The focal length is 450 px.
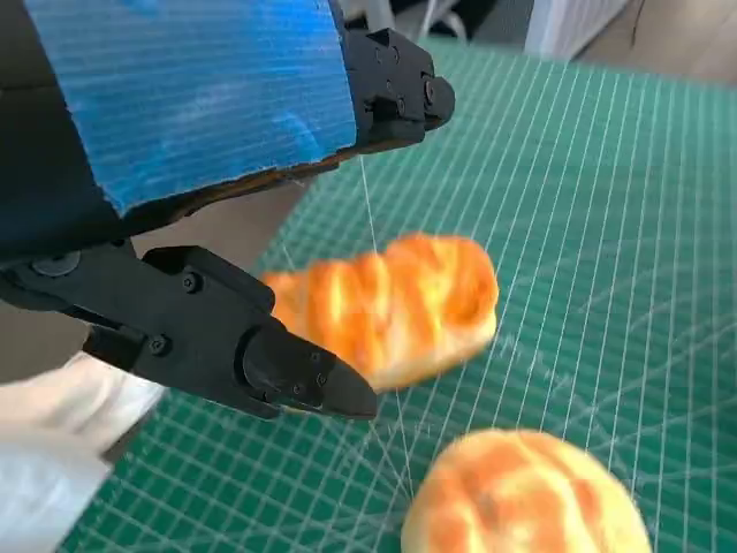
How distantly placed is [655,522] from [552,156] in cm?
21.0

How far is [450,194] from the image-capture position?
274 millimetres

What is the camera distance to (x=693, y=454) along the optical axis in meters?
0.182

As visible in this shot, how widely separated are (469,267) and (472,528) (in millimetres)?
93

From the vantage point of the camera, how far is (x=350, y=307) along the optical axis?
0.169m

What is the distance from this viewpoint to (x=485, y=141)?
302 millimetres

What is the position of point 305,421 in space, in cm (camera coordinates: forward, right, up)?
(19.7, -2.7, -6.2)

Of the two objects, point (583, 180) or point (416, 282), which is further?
point (583, 180)

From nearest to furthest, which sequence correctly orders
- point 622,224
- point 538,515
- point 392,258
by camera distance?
point 538,515, point 392,258, point 622,224

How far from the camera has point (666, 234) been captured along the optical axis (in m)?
0.250

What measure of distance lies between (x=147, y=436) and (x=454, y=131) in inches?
10.08

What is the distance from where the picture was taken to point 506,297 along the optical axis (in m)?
0.230

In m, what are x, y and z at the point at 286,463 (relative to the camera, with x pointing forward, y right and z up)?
(0.187, -0.034, -0.077)

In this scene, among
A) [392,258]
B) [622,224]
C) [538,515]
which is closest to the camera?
[538,515]

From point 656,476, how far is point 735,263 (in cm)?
13.0

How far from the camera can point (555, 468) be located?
142 millimetres

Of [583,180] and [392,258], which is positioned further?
[583,180]

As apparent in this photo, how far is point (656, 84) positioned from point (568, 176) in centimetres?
12.9

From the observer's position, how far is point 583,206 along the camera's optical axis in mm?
264

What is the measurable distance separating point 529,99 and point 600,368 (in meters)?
0.210

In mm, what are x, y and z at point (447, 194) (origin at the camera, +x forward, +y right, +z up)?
(274, 49, 52)

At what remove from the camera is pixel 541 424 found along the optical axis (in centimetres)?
19.3
